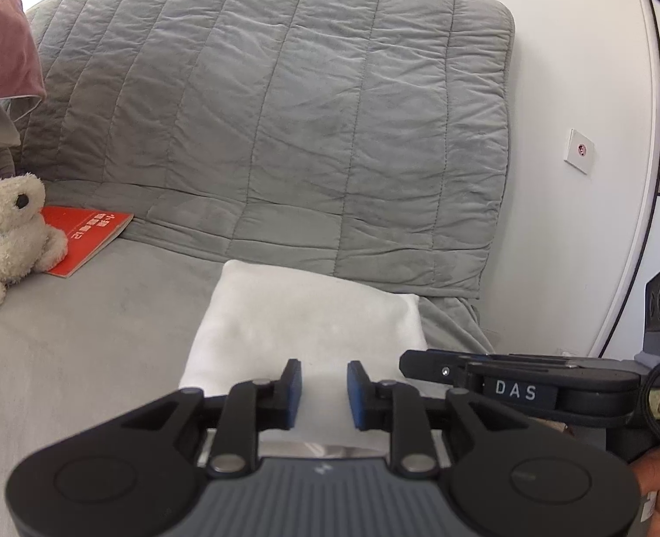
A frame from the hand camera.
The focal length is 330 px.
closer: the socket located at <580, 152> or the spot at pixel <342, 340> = the spot at pixel <342, 340>
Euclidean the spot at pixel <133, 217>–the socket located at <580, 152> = 974 mm
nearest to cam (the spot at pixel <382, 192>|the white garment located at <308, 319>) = the white garment located at <308, 319>
